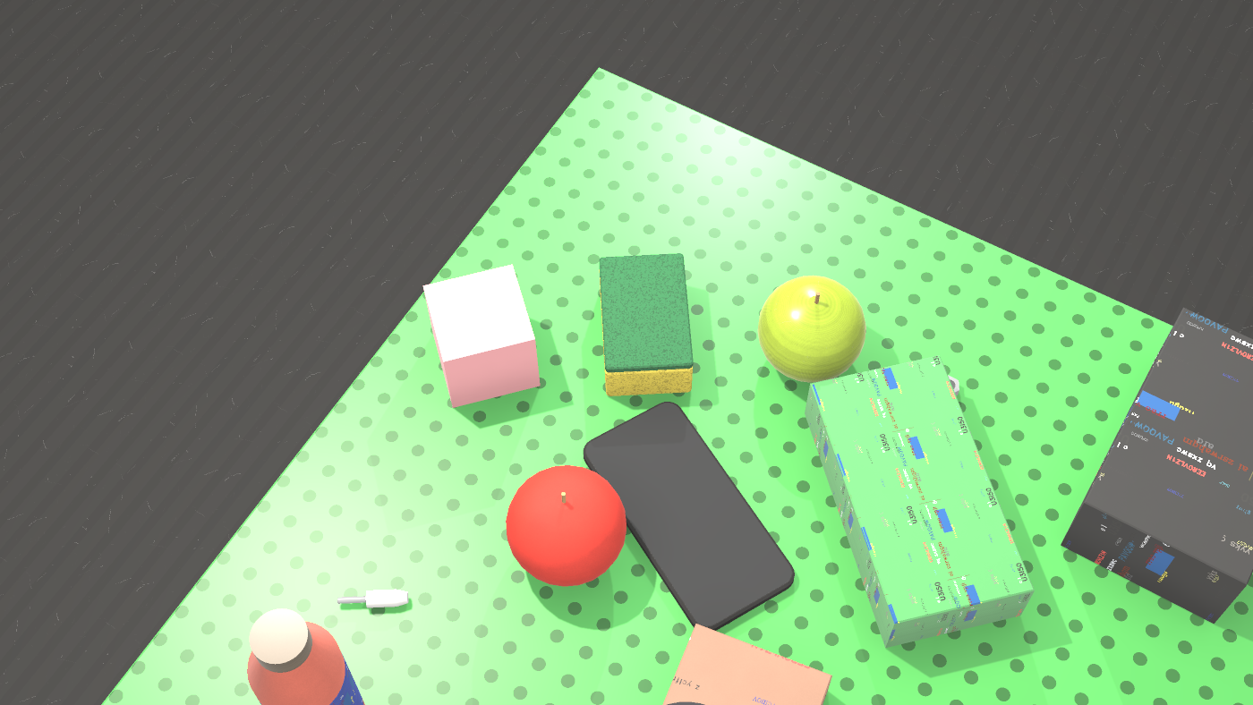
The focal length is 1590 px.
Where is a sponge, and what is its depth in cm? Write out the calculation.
Position in the image: (645, 325)
Opposite edges: (642, 255), (650, 394)
Apparent span = sqrt((650 - 642)^2 + (394 - 255)^2) = 139 px
True span: about 9.4 cm
Distance = focal length * true span / apparent span = 1590 * 9.4 / 139 = 107.5 cm
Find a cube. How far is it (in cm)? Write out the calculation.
Position in the image: (482, 335)
Opposite edges: (468, 275), (499, 396)
Apparent span = sqrt((499 - 468)^2 + (396 - 275)^2) = 125 px
True span: about 8.2 cm
Distance = focal length * true span / apparent span = 1590 * 8.2 / 125 = 104.3 cm
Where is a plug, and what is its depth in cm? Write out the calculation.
Position in the image: (379, 598)
Opposite edges: (337, 600), (408, 597)
Apparent span = sqrt((408 - 337)^2 + (600 - 597)^2) = 71 px
True span: about 4.3 cm
Distance = focal length * true span / apparent span = 1590 * 4.3 / 71 = 96.3 cm
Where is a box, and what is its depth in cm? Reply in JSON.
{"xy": [1180, 475], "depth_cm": 94.4}
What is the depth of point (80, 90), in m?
2.056
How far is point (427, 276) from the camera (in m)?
1.905
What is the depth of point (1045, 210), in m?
1.949
